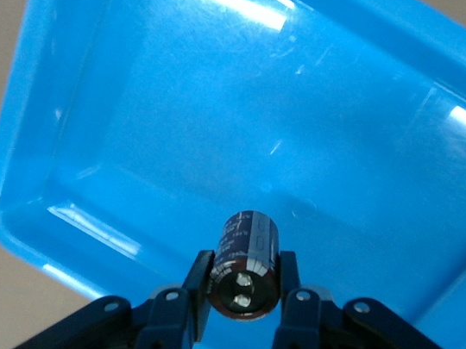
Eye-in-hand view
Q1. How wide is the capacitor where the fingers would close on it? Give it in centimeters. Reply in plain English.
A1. A grasp on the capacitor requires a jaw opening of about 2.8 centimeters.

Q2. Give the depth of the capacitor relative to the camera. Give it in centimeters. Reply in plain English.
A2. The capacitor lies at roughly 13.2 centimeters from the camera.

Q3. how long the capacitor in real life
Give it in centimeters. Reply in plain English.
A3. Physically, the capacitor is about 5.0 centimeters in length.

